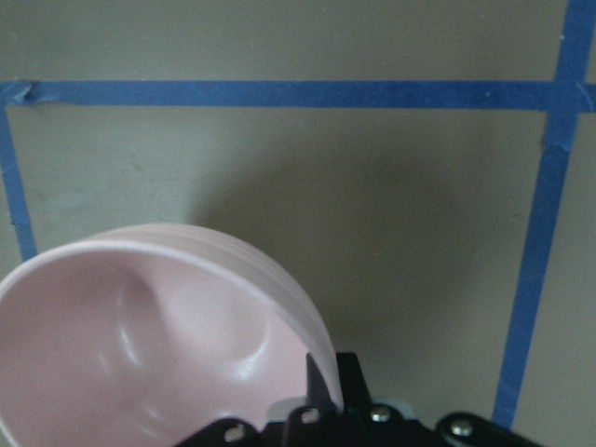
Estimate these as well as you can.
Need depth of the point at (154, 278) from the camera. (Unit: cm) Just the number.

17.7

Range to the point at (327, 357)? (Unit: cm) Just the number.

13.1

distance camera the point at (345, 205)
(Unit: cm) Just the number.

18.2

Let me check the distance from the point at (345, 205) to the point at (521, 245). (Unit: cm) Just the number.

7.3

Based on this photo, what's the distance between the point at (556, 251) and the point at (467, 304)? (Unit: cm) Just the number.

4.1

